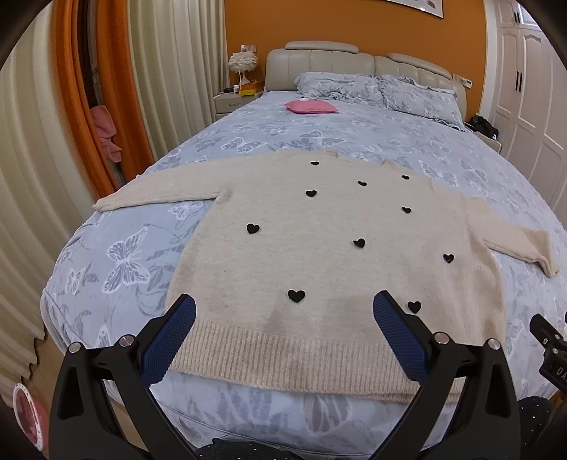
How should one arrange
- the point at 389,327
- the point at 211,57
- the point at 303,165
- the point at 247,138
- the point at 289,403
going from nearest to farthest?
the point at 389,327
the point at 289,403
the point at 303,165
the point at 247,138
the point at 211,57

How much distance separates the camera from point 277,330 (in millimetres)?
226

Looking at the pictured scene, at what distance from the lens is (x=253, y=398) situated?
0.547 feet

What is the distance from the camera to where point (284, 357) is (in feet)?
0.663

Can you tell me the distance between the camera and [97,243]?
32.7 centimetres

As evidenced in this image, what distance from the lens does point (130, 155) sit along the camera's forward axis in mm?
1057

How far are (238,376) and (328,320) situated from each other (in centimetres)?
11.9

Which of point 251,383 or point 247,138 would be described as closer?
point 251,383

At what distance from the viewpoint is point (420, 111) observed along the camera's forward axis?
1.117 meters

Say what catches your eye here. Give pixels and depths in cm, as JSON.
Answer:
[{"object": "pink pouch", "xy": [311, 105], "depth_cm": 93.8}, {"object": "cream knitted sweater", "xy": [319, 247], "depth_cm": 31.6}]

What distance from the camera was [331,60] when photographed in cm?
137.4

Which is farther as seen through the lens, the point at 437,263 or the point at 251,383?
the point at 437,263

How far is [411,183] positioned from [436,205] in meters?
0.088

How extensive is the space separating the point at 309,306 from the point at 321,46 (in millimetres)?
2020

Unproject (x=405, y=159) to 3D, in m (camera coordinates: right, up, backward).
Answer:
(0.372, 0.212, -0.561)

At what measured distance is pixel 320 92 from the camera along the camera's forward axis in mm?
1283

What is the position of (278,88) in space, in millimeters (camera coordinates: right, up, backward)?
(-36, 1224, -1605)

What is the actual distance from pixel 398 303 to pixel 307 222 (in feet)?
0.633
